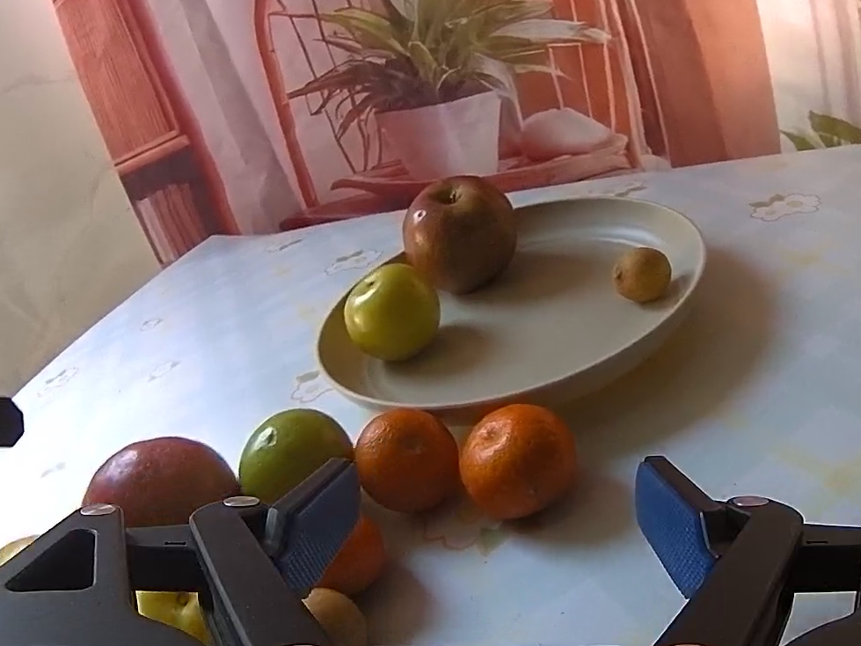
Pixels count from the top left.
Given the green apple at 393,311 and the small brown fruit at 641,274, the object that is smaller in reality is the small brown fruit.
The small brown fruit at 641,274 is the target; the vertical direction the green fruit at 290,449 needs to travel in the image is up.
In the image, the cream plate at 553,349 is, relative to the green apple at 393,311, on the right.
